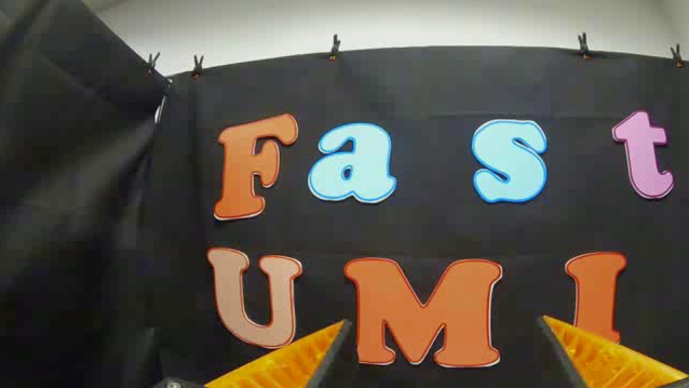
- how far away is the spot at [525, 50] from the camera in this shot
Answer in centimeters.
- 82 centimeters.
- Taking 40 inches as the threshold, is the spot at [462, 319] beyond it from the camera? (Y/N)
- N.
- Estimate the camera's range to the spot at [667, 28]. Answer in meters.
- 1.27 meters.
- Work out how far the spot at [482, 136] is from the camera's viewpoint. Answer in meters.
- 0.76 meters.
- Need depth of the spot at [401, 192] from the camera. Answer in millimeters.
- 778 millimeters.
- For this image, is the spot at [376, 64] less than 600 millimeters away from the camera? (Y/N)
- N.
